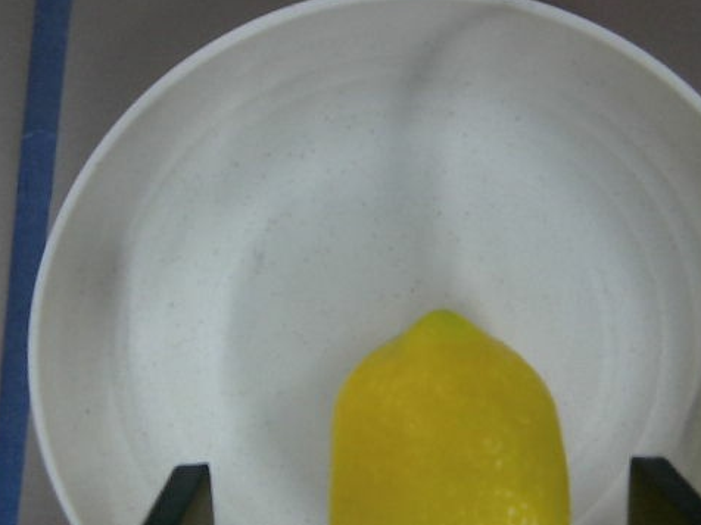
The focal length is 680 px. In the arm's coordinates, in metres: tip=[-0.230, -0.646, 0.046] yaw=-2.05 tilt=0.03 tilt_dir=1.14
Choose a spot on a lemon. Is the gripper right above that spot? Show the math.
Lemon: at (451, 466)
Going straight down, the gripper lands at: (415, 475)
Error right in the picture: about 0.007 m
Error up in the picture: about 0.010 m
Picture right, in the arm's axes = (cos(yaw), sin(yaw)) = (cos(-2.05), sin(-2.05)) = (-0.461, -0.887)
Picture up, in the arm's axes = (-sin(yaw), cos(yaw)) = (0.887, -0.461)
Move = error right * picture right + error up * picture up = 0.007 * (-0.461, -0.887) + 0.010 * (0.887, -0.461) = (0.006, -0.011) m
Target = tip + move = (-0.230, -0.646) + (0.006, -0.011) = (-0.224, -0.657) m
Length of the move = sqrt(0.006^2 + (-0.011)^2) = 0.013 m
Lined up (within 0.02 m)? 0.013 < 0.02, so yes
